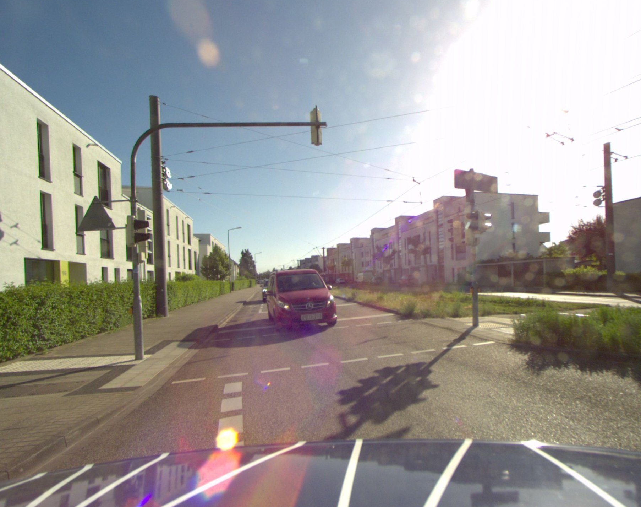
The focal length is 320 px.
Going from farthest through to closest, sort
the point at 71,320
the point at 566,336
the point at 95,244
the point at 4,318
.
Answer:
the point at 95,244, the point at 71,320, the point at 4,318, the point at 566,336

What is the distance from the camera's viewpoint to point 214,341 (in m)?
10.1

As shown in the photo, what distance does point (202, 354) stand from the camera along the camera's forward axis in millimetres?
8283

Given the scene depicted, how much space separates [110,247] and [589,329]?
22.5 m

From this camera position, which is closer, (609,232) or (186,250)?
(609,232)

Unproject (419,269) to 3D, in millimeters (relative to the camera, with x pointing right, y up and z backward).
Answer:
(16722, -2752, -51737)

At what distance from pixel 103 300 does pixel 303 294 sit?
6151 mm

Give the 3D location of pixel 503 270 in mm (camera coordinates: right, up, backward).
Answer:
(21522, -1915, -35319)

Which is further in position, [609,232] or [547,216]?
[547,216]

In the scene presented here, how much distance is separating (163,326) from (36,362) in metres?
5.21

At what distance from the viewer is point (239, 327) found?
12.7 meters

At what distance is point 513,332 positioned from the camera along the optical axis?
6213mm

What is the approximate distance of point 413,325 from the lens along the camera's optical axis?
1001 centimetres

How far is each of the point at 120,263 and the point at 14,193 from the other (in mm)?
8599

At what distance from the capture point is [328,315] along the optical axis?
966 cm

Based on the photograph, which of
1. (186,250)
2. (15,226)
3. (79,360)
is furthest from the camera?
(186,250)

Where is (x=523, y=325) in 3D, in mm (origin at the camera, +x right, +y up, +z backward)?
(3824, -1330, -5524)

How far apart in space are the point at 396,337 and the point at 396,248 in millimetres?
58018

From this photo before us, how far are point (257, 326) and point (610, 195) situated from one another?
2367cm

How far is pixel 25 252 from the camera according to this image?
13349 millimetres

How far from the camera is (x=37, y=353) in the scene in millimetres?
8180

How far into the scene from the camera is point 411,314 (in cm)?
1089

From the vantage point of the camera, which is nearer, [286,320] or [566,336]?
[566,336]
